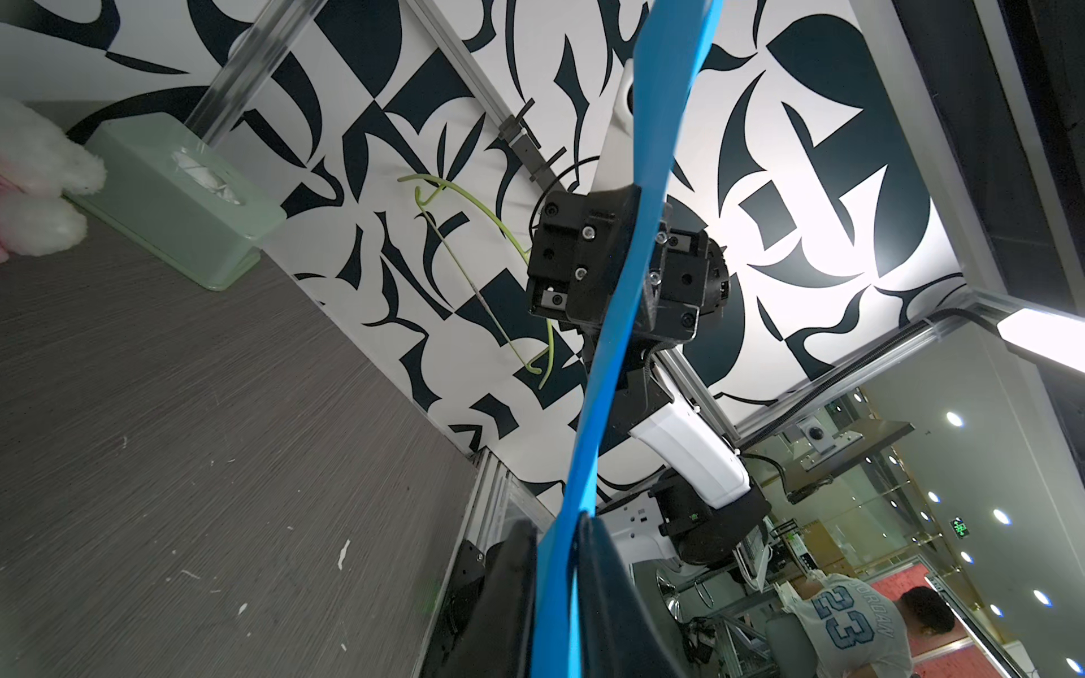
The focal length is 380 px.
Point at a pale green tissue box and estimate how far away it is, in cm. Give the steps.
Location: (175, 199)
Edges: (143, 246), (208, 147)
Apparent size = sqrt((208 - 143)**2 + (246 - 147)**2) = 118 px
Actual size ~ 15.3 cm
Distance from the camera = focal length * actual size / apparent size = 380 * 15.3 / 118 = 49.3 cm
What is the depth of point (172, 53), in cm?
51.6
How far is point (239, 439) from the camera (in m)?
0.459
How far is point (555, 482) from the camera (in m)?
0.870
